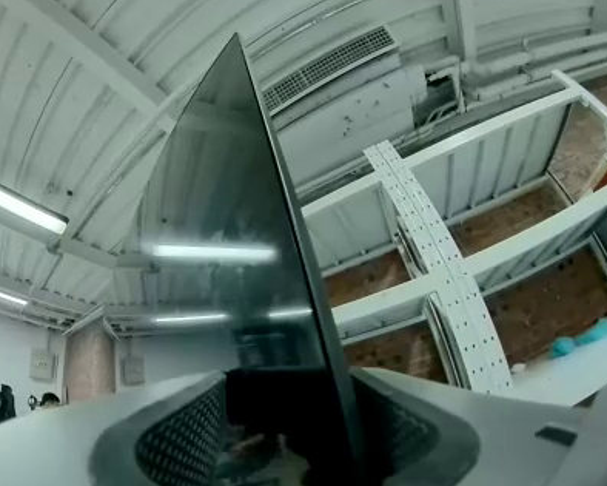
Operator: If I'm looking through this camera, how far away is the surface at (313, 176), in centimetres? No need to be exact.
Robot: approx. 170 centimeters
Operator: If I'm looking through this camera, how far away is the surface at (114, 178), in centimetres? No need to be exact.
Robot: approx. 159 centimeters
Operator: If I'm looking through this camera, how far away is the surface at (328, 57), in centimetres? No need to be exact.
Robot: approx. 111 centimeters
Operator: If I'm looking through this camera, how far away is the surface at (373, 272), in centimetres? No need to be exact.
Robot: approx. 136 centimeters
